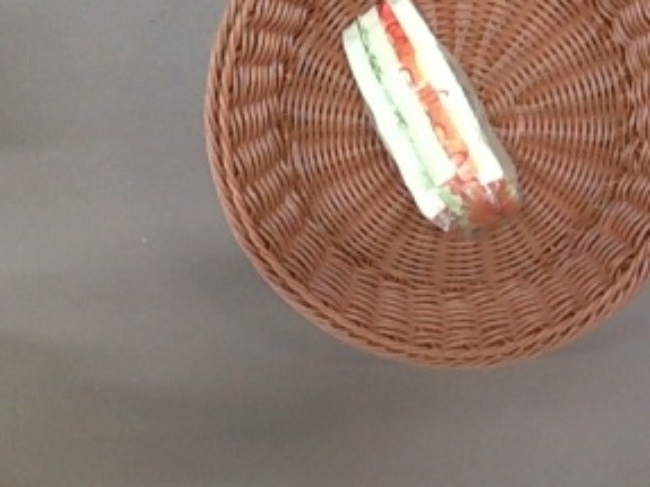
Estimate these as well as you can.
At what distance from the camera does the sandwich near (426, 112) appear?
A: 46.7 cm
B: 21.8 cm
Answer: A
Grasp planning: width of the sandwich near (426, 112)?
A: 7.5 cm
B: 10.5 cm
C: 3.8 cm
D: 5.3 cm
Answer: D
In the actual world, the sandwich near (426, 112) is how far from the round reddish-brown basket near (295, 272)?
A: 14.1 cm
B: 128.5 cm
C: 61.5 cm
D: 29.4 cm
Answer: A
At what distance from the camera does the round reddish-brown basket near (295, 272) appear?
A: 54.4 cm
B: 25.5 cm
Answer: A
